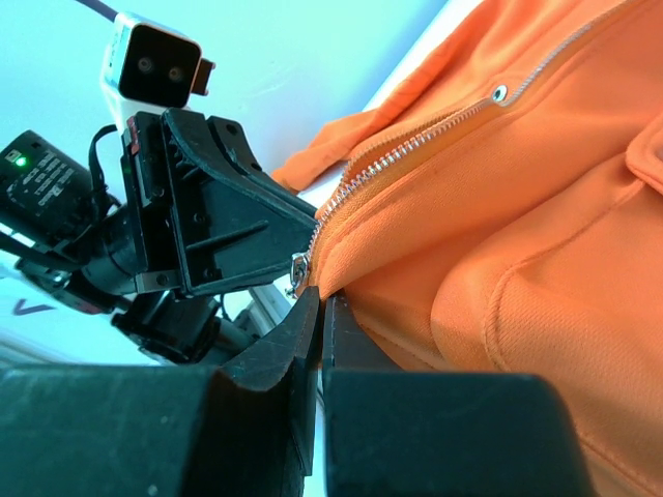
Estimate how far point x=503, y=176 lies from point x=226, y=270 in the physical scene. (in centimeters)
A string stretched from point x=226, y=270 to point x=503, y=176 would measure 14.3 centimeters.
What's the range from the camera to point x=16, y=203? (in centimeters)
The distance between the lens and point x=16, y=203 is 23.2 centimeters.
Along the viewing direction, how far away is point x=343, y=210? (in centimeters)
The distance from the camera to point x=343, y=210 is 14.1 centimeters.
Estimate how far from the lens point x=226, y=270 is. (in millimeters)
From the viewpoint of this photo, point x=226, y=270 is 216 millimeters away.
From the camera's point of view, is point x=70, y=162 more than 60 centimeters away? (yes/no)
No
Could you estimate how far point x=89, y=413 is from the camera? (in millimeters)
From where the picture was taken, point x=89, y=413 is about 32 millimeters away.
